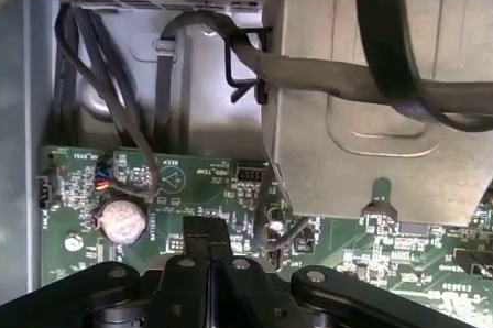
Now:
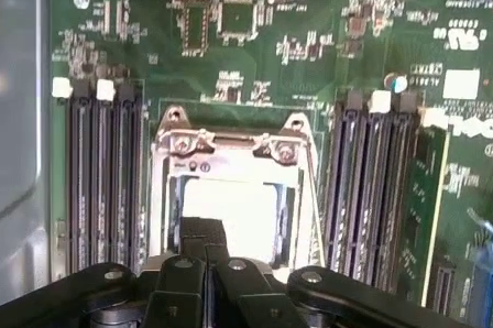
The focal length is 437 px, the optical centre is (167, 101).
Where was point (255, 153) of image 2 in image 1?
out of view
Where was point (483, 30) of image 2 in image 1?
[476, 294]
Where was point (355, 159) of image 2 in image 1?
out of view
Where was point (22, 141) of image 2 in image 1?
out of view
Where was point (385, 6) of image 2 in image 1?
[379, 266]
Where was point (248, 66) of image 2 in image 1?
hidden
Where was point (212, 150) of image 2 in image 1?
out of view
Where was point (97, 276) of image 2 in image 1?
on the gripper
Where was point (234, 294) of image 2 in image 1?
on the gripper
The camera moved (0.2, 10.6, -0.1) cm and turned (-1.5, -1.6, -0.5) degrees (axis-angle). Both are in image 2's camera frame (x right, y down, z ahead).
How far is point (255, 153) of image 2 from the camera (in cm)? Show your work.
Match in image 1: out of view, so can't triangulate
Depth by eye ≈ 19.4 cm
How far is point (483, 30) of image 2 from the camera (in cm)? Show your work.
Match in image 1: (476, 294)
Lens distortion: too large to triangulate
Depth by eye ≈ 17.7 cm
